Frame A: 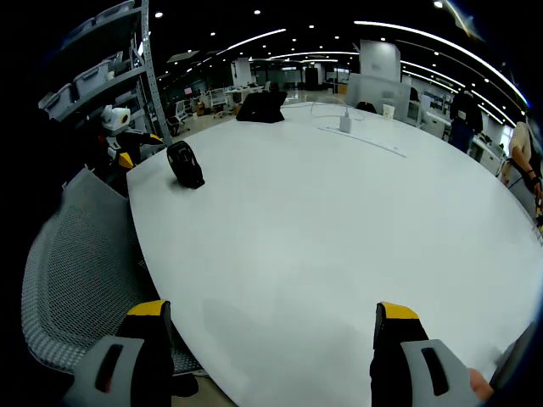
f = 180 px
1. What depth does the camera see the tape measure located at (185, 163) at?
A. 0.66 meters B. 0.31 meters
B
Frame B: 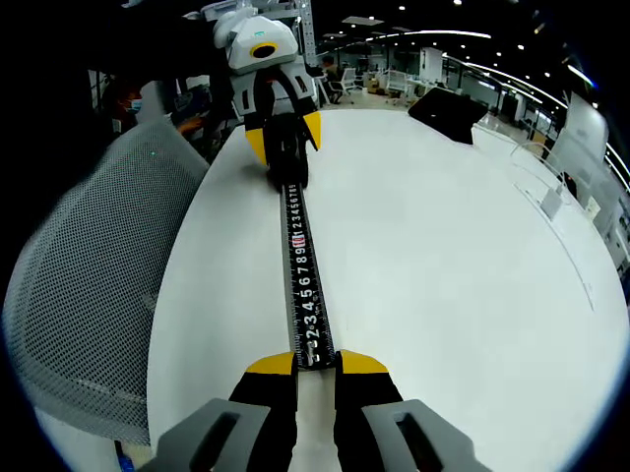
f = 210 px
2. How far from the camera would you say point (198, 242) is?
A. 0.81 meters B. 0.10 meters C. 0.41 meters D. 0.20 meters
D
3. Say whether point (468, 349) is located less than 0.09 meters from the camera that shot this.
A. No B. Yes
A
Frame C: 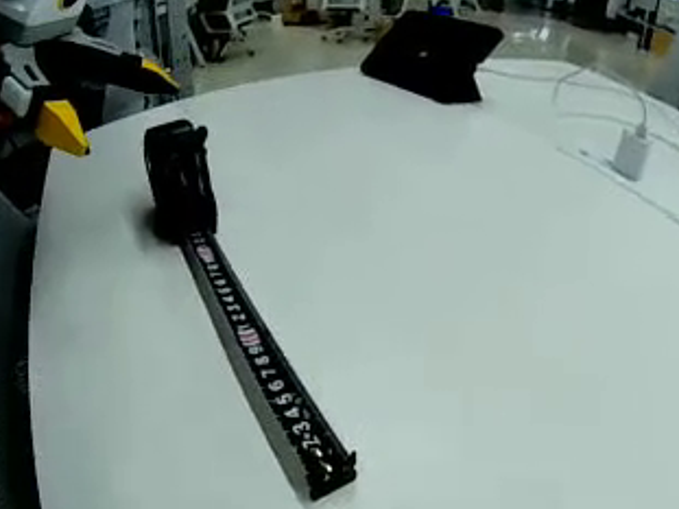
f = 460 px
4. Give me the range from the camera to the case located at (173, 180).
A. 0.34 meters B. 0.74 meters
A
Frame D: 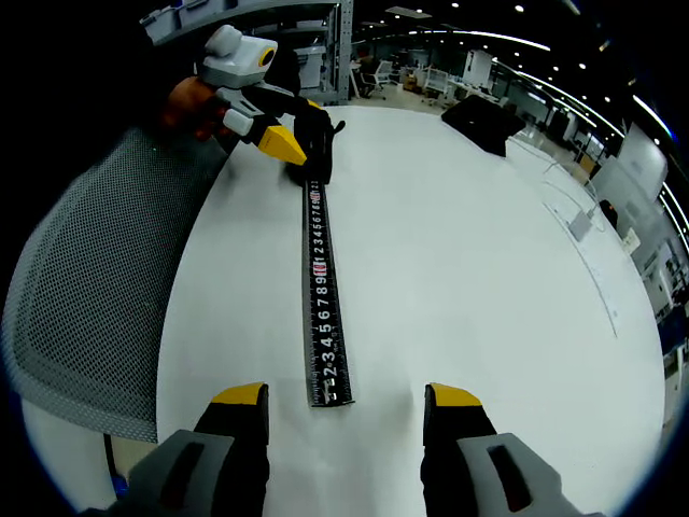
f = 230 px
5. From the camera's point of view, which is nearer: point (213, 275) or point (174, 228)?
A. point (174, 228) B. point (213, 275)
B
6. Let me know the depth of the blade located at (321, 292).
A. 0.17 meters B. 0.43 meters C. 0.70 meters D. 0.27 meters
A
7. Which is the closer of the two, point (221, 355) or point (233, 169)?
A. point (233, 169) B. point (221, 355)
B
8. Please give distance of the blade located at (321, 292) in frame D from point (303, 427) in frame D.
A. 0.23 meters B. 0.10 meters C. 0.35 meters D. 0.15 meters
B
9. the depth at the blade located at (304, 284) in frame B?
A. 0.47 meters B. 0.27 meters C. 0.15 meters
C
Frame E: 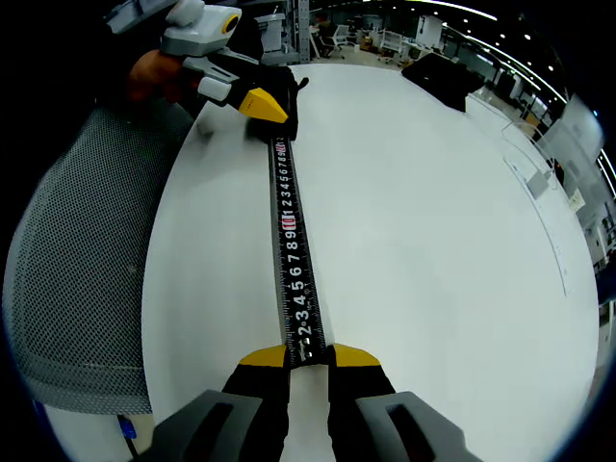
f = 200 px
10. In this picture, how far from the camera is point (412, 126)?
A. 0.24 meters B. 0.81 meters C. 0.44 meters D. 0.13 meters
A
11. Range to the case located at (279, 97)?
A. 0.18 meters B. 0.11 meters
A
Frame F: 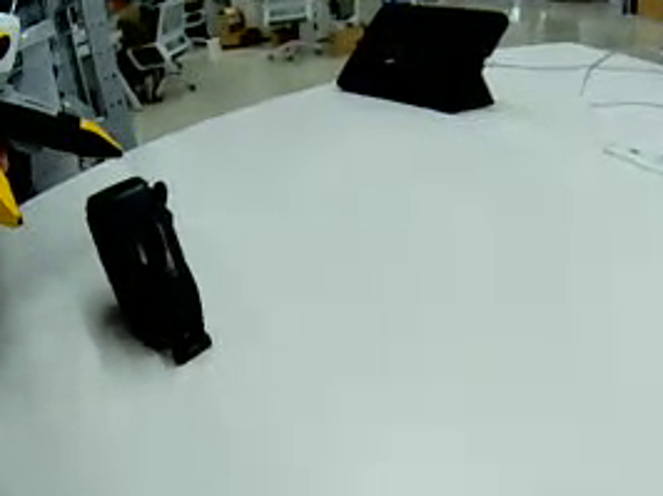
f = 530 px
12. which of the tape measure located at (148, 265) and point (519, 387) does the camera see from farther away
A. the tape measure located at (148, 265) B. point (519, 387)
A
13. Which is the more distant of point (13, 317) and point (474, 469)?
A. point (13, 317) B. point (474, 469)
A
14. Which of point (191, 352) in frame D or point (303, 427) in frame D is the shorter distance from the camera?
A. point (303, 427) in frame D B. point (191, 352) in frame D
A
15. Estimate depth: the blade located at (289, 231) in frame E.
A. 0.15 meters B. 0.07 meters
A
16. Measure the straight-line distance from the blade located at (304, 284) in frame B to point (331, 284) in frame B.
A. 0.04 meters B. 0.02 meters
B
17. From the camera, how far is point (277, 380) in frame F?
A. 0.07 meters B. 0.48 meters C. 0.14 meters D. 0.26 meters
D
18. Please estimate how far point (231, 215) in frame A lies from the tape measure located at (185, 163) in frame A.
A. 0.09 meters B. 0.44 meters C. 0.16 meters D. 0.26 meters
C
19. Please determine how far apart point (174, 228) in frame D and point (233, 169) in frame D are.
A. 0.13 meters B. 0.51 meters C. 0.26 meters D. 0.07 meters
A
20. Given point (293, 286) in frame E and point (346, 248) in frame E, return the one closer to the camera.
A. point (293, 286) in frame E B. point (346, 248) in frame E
A
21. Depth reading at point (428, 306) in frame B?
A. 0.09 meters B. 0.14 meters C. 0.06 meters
B
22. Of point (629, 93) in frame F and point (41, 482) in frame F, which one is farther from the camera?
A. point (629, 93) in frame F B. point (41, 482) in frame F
A
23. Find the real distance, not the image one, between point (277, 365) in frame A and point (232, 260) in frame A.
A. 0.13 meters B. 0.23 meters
A
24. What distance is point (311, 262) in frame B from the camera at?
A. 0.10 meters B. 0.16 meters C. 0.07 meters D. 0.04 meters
B
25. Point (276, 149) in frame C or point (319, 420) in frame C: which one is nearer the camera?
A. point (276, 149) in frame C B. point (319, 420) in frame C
B
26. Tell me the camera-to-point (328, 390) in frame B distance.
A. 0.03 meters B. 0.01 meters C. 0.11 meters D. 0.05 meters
C
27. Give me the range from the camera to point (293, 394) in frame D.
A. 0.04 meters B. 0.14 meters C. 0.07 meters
B
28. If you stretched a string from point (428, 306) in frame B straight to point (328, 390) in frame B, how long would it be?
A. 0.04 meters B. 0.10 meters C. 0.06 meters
B
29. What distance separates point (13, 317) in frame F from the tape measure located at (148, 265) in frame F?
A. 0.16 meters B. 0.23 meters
A
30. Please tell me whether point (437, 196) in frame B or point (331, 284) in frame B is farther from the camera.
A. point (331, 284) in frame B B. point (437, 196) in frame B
B
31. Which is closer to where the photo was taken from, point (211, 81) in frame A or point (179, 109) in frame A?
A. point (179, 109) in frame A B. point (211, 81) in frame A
A
